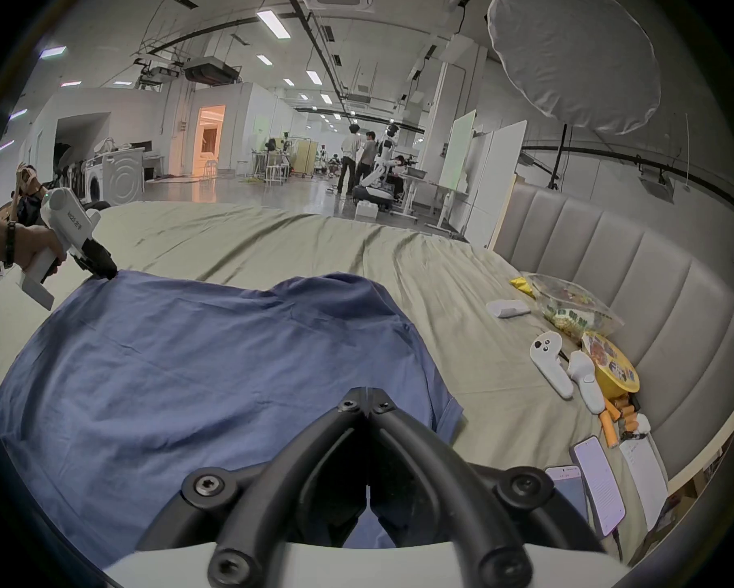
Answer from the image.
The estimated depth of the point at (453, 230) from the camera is 3.66 meters.
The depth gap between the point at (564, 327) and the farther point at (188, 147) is 4.12 meters.
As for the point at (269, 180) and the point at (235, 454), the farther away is the point at (269, 180).
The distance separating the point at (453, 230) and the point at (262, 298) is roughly 3.87 meters.
